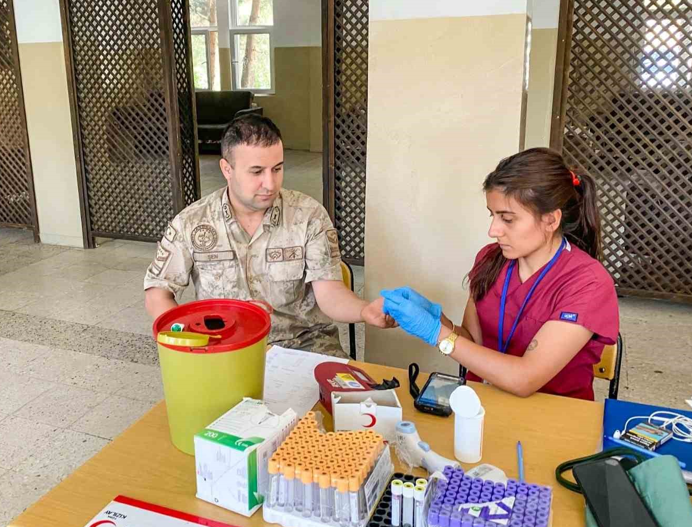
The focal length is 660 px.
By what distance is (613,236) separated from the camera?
13.3 ft

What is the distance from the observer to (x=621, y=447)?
4.06ft

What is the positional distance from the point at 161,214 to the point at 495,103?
11.5 ft

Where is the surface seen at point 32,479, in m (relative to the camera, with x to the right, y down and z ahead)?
(-1.10, 0.76, 2.32)

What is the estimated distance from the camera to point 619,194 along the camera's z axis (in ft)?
13.0

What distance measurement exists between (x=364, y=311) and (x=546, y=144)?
3.02 m

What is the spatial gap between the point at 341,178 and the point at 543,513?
3.61m

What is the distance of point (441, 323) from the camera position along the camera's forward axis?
63.2 inches

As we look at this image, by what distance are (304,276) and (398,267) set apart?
0.54 meters

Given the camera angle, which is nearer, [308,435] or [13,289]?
[308,435]

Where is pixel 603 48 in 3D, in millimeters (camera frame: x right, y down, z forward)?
(1458, -1215, 3775)

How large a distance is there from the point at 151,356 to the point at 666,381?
8.03 feet

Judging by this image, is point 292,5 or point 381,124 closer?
point 381,124

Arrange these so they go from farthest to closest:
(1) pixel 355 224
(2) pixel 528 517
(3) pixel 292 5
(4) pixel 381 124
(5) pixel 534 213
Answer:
(3) pixel 292 5, (1) pixel 355 224, (4) pixel 381 124, (5) pixel 534 213, (2) pixel 528 517

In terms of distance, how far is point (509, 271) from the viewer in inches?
69.4

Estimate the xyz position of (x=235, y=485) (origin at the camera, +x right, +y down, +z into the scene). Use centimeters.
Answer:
(-17, 35, 104)

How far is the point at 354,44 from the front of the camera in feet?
13.4

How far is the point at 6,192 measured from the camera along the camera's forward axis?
5609 mm

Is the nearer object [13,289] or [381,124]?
[381,124]

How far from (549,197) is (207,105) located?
9.66 m

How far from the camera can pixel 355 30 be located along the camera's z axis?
13.3 feet

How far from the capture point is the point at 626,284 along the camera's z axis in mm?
4010

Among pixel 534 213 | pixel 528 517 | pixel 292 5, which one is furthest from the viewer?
pixel 292 5
